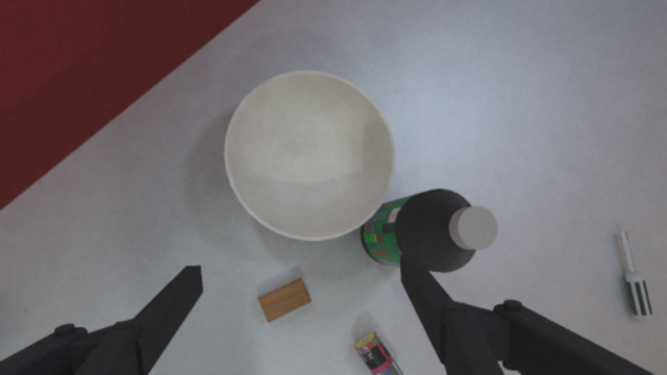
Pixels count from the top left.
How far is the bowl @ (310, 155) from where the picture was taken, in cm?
46.1 centimetres
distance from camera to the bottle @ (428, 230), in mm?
326 millimetres
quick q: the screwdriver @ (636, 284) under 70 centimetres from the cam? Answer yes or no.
yes
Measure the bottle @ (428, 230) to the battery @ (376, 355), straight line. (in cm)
16.9 centimetres
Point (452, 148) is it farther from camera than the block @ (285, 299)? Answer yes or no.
yes
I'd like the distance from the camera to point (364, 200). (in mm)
438 millimetres
